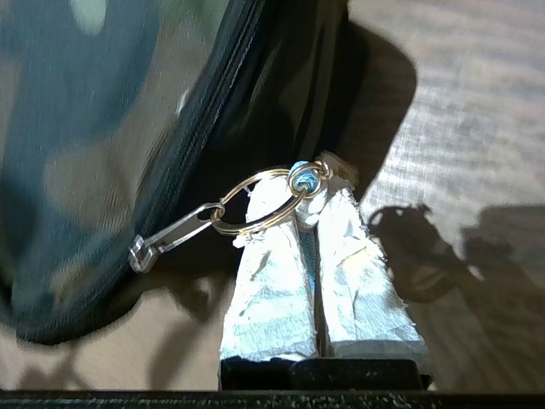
**Question:** Work out how far the bag at column 38, row 159 is from the camera's viewpoint. Report lengths in cm.
**Answer:** 15.0 centimetres

**Question:** What distance separates the spot at column 507, row 340 from the camera, in cm?
**Answer:** 23.3 centimetres

**Question:** The bag at column 38, row 159 is how far from the spot at column 220, row 101, in cm?
**Answer:** 8.5 centimetres

**Question:** the camera and the spot at column 17, row 384 more than 60 centimetres apart? Write 1 for yes and 0 for no.
**Answer:** 0

**Question:** depth from camera for the spot at column 132, row 175
Report lengths in cm.
**Answer:** 13.6 centimetres

**Question:** How far off is the spot at column 23, row 59 from whoever took this picture, in cm?
**Answer:** 14.9 centimetres

**Question:** How much distance separates the camera from the spot at column 220, row 101, in cm?
**Answer:** 12.3 centimetres

